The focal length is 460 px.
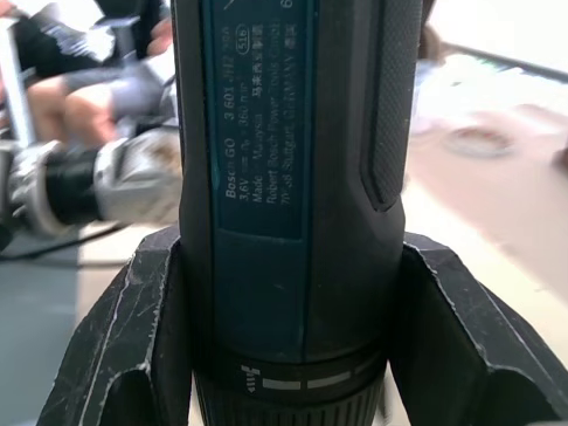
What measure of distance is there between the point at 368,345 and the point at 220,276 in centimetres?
2.8

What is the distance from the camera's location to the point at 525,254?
1.523 ft

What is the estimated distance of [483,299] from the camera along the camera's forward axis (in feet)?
0.224

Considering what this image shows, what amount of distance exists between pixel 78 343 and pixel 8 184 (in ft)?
0.964

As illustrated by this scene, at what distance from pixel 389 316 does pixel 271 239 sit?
2.9cm

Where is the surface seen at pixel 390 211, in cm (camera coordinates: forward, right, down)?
(7.0, 1.6, 0.0)

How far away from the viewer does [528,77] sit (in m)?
0.973

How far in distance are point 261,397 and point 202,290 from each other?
0.021 metres

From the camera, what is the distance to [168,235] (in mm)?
84

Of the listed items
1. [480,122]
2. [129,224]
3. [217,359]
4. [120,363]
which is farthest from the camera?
[480,122]

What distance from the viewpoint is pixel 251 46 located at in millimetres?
59

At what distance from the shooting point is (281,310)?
0.233 feet

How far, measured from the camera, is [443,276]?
72mm

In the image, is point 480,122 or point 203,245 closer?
point 203,245

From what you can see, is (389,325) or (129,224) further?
(129,224)

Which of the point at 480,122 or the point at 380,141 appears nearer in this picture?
the point at 380,141

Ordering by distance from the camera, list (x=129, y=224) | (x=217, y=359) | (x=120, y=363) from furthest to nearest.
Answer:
(x=129, y=224)
(x=217, y=359)
(x=120, y=363)

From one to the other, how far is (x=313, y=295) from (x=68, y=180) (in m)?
0.284

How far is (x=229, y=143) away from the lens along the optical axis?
0.063 meters

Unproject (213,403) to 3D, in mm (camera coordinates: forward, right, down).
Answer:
(88, -13, 36)

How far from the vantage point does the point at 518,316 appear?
0.218 ft

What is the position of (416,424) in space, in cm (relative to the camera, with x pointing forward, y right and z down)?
(7.9, 2.2, 3.4)

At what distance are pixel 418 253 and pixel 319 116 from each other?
0.104ft
